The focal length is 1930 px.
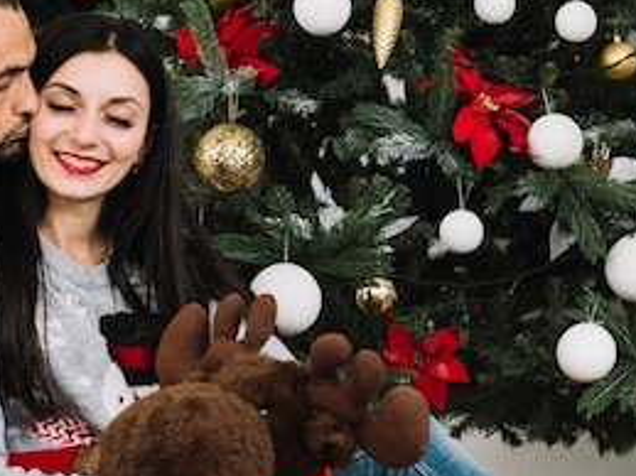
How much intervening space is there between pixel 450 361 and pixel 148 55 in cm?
91

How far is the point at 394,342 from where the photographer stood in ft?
9.23

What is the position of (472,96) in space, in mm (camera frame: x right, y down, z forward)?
(226, -207, 2816)

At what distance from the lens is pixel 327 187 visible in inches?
117

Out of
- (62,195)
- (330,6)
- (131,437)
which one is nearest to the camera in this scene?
(131,437)

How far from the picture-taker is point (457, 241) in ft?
9.13

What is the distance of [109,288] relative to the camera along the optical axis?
2018 millimetres

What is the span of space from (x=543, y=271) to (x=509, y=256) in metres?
0.07

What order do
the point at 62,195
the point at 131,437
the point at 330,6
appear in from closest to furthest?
the point at 131,437
the point at 62,195
the point at 330,6

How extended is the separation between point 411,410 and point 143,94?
1.86 feet

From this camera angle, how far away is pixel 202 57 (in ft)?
9.09

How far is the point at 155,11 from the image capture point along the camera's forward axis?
9.92ft

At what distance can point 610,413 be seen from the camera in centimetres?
311

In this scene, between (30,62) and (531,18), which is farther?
(531,18)

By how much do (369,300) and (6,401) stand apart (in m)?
0.91

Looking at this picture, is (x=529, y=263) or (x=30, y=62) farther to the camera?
(x=529, y=263)

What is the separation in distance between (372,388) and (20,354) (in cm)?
39

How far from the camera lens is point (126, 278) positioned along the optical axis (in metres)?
2.02

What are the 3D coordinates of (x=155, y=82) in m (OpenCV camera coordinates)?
(-0.17, -0.17, 2.07)

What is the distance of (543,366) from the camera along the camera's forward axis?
9.56 ft

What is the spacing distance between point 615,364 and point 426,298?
1.11ft

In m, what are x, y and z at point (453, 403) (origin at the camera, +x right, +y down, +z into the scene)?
(0.21, 0.26, 3.04)

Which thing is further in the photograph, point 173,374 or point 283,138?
point 283,138
